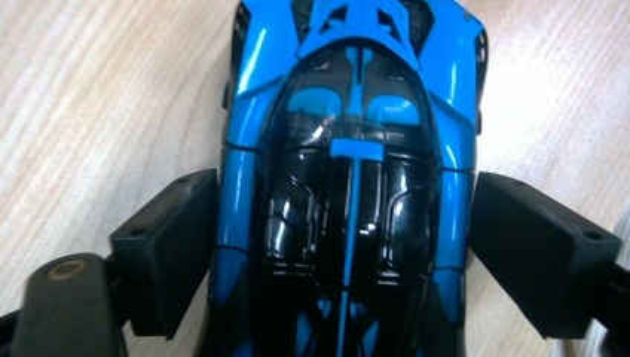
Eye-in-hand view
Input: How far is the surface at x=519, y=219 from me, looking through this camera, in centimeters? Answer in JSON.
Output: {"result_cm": 7.2}
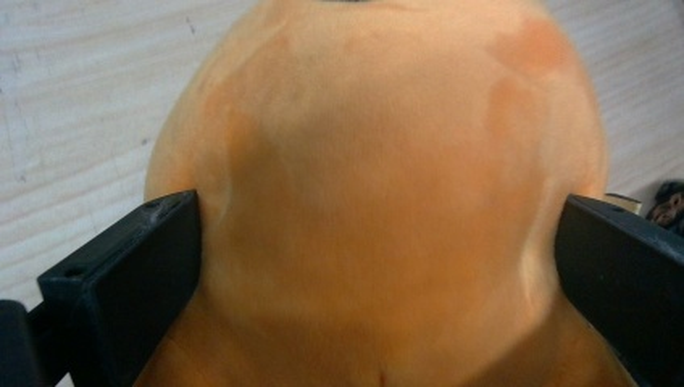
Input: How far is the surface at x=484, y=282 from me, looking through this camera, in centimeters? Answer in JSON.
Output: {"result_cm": 10.1}
